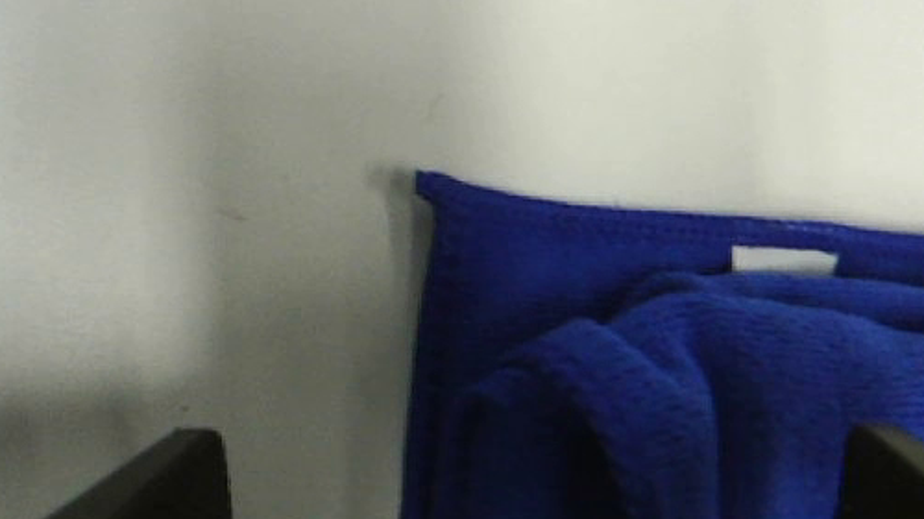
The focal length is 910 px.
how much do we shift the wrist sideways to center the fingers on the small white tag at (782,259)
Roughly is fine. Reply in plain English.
Roughly 50 millimeters to the right for the small white tag at (782,259).

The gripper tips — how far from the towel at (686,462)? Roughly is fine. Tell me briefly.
23 millimeters, roughly.

